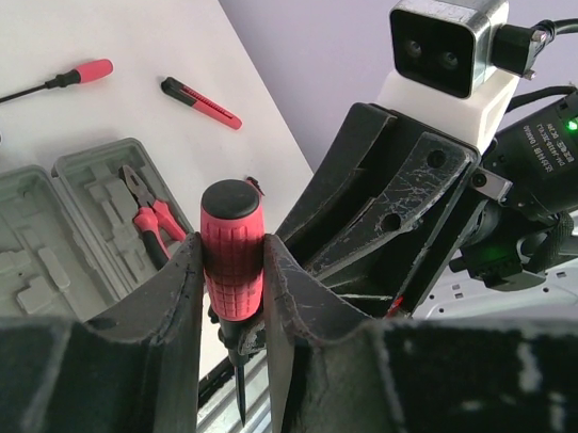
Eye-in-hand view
<question>100 millimetres forward along the gripper axis — would that still leave it short of the pliers near (155,217)?</question>
<answer>Yes</answer>
<question>How far is the case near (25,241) from where the picture was taken? Roughly is fine. Don't use digits.</question>
<answer>Three hundred seventy millimetres</answer>
<question>How much do the fingers need to go left or right to get in line with the case? Roughly is fine. Don't use digits.</question>
<answer>One hundred ninety millimetres to the left</answer>
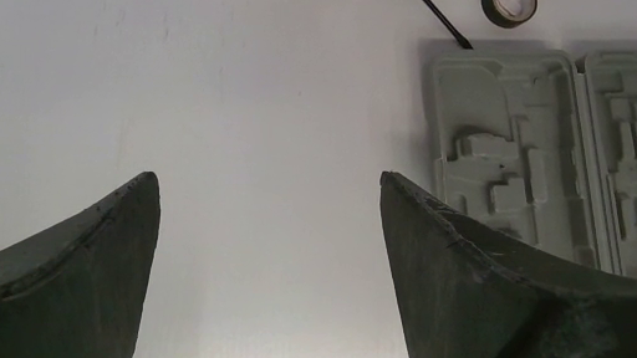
<question>200 millimetres forward along the gripper axis — would that still leave it short of the grey case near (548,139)?</question>
<answer>No</answer>
<question>How much do the fingers need to go left or right to get in line with the grey case? Roughly is fine. Don't use digits.</question>
<answer>Two hundred eighteen millimetres to the right</answer>
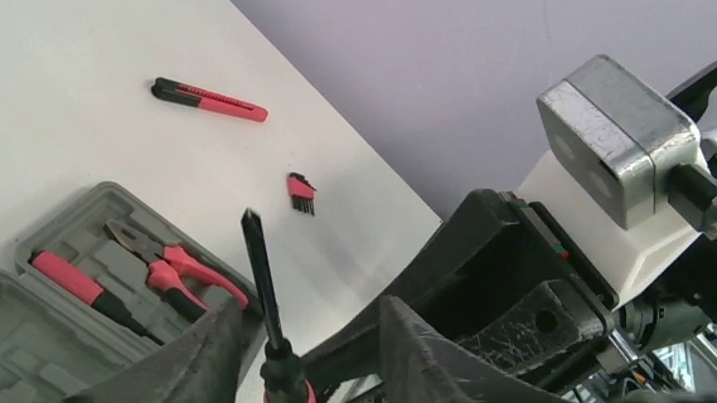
<question>110 millimetres forward along the gripper axis — would that still leave it short of the bedded pliers?</question>
<answer>Yes</answer>
<question>How much do the fingers need to go left or right to get in line with the bedded pliers? Roughly is fine. Don't use digits.</question>
<answer>One hundred twenty-eight millimetres to the left</answer>
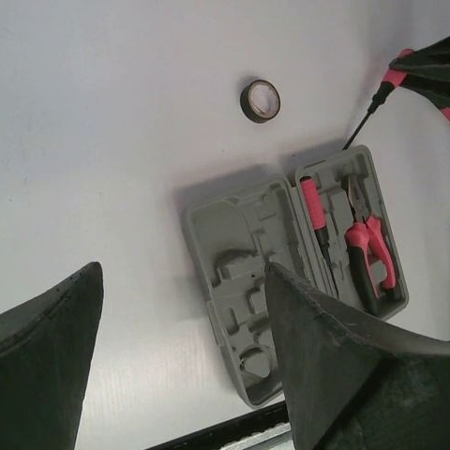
<question>400 millimetres forward along the gripper axis — would that still leave it short of the screwdriver near (309,189)?</question>
<answer>No</answer>
<question>How much do the fingers need to go left or right to get in line with the grey case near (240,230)? Roughly is fine. Don't use digits.</question>
<answer>Fifty-four millimetres to the right</answer>
